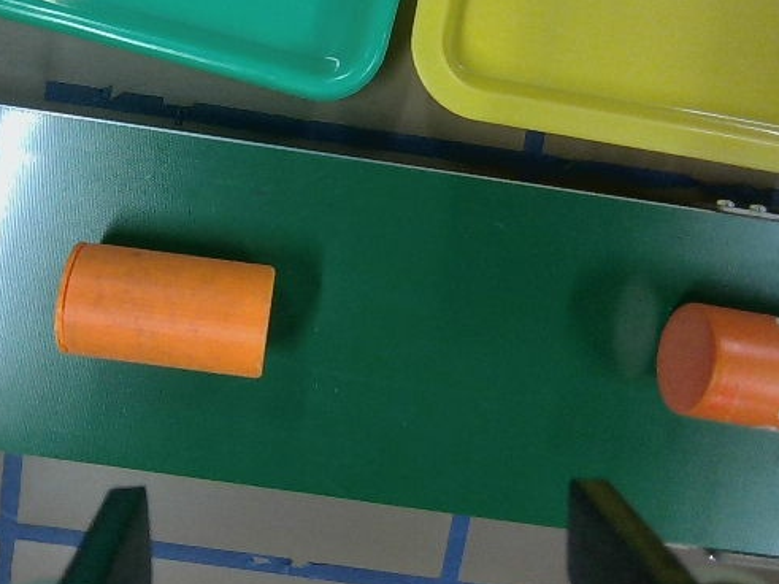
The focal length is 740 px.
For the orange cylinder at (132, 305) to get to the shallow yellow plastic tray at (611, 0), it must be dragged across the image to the right.
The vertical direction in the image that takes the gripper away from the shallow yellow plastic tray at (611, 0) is down.
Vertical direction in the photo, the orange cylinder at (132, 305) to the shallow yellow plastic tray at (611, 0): up.
